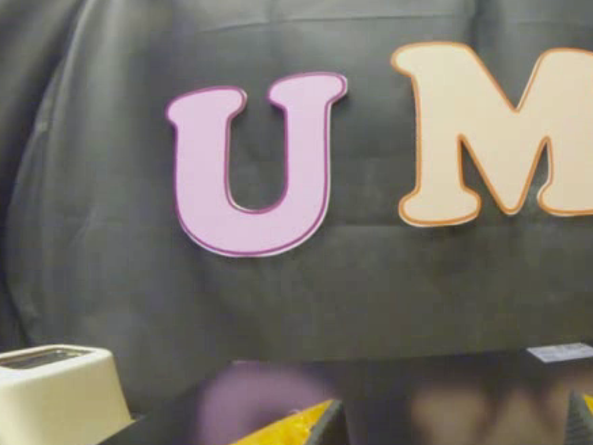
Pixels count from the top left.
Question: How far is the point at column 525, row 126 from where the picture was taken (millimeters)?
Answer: Roughly 581 mm.

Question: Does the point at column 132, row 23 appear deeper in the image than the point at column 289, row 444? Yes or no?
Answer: Yes.

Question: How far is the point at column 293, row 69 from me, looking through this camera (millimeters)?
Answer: Roughly 683 mm.

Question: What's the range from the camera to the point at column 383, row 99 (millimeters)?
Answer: Roughly 639 mm.

